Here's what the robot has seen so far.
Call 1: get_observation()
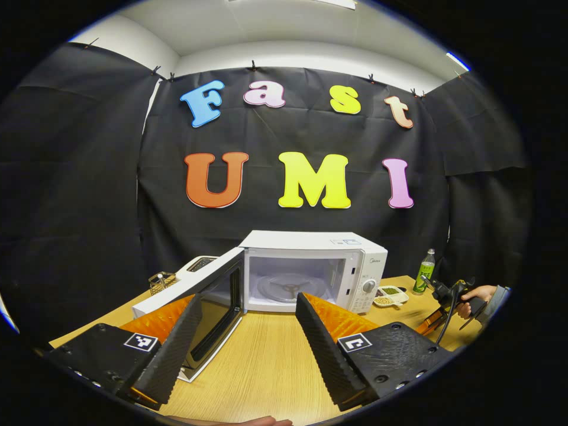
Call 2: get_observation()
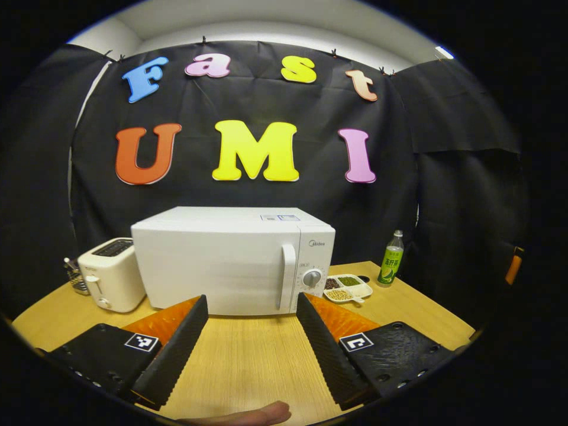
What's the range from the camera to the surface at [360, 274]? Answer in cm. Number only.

61.8

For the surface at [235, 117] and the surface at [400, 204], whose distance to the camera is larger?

surface at [400, 204]

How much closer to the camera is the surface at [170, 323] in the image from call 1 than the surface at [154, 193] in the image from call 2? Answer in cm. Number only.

52.4

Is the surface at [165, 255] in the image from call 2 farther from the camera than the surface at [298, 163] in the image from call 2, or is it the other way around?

surface at [298, 163] in the image from call 2

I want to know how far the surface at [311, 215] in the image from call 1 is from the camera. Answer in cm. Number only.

83.6

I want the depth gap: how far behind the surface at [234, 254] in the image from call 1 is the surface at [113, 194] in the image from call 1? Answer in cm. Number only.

18.0

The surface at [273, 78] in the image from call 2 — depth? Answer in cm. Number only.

67.3

